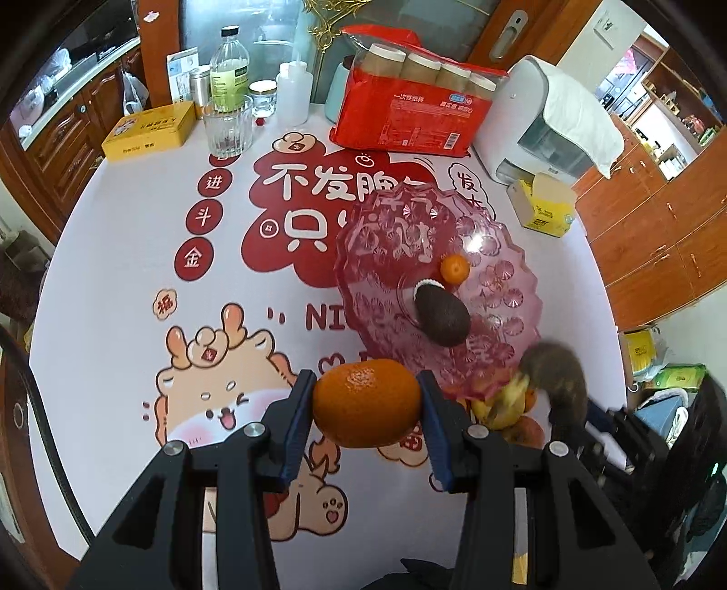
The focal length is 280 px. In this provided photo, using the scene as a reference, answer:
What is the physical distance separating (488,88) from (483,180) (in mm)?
203

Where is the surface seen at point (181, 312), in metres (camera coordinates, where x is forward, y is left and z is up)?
(0.279, 0.211, -0.005)

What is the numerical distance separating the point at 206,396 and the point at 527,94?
0.668m

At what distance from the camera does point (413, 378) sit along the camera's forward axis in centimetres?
10.5

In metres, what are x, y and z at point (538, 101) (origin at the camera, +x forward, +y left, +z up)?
(0.303, -0.300, 0.351)

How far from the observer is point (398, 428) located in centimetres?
9.8

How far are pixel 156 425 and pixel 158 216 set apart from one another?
28.4 centimetres

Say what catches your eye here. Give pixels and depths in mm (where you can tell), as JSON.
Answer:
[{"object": "small mandarin", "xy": [455, 269], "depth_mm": 351}, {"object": "round orange mandarin", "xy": [366, 402], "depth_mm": 94}, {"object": "white foam collar", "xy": [429, 281], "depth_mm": 340}, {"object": "table", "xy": [118, 282]}]

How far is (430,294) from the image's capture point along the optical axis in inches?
12.41

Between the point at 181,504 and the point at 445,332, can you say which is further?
the point at 445,332

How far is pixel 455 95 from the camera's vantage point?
1.143ft

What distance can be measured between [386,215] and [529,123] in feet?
1.134

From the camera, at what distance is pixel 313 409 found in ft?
0.337

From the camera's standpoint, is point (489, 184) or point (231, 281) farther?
point (489, 184)

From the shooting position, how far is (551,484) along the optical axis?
0.166 feet

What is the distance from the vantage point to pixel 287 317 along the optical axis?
31.1 cm

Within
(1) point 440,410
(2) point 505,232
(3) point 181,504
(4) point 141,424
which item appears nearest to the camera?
(3) point 181,504

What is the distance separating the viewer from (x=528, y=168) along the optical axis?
0.439 metres
